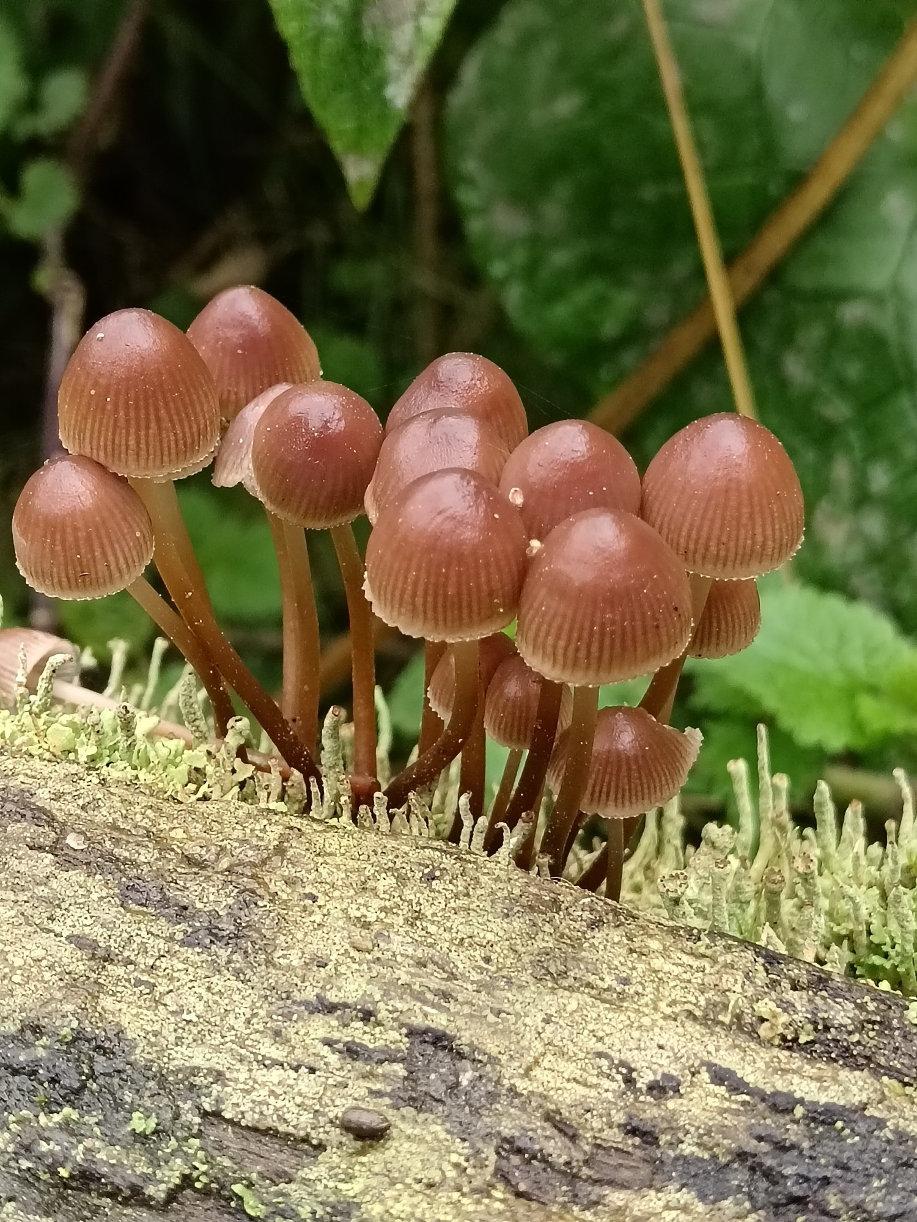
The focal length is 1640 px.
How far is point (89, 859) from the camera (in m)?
0.197
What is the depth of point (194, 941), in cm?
18.9
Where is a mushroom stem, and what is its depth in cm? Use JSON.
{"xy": [204, 618], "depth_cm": 21.5}
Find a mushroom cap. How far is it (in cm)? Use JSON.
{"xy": [603, 601], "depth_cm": 16.9}
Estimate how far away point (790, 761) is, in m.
0.259
